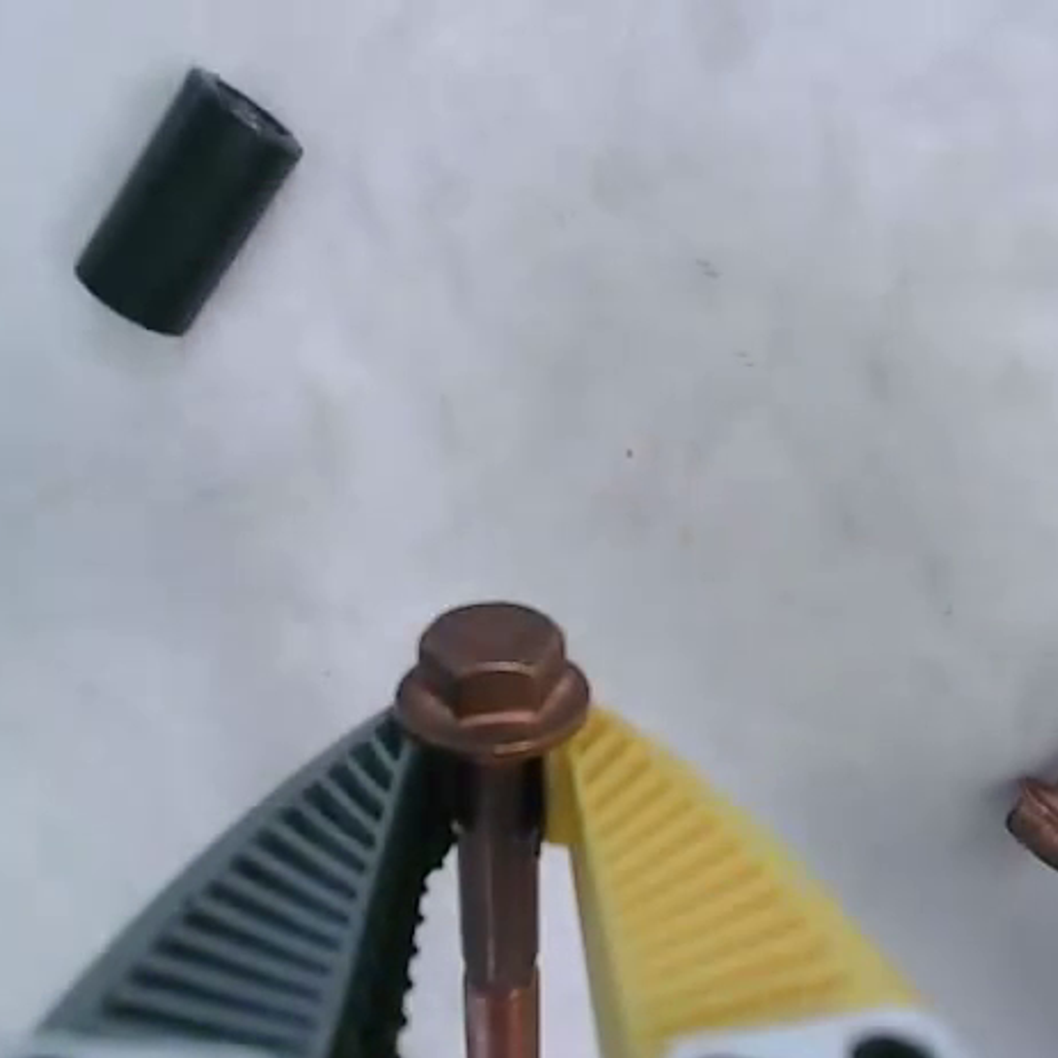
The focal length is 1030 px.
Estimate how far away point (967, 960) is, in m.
0.213
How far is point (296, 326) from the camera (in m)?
0.189
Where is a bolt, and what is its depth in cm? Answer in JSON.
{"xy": [486, 683], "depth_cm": 11.5}
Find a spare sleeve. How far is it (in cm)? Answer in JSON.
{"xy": [188, 200], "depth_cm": 16.6}
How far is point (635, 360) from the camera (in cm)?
18.8
